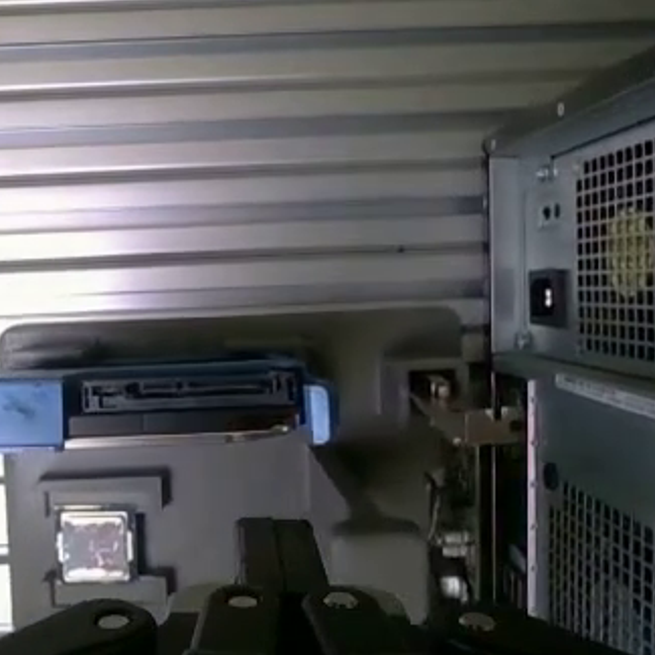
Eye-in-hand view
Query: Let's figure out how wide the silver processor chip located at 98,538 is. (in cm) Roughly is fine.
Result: About 3cm
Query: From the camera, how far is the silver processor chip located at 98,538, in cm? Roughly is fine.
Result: About 36cm
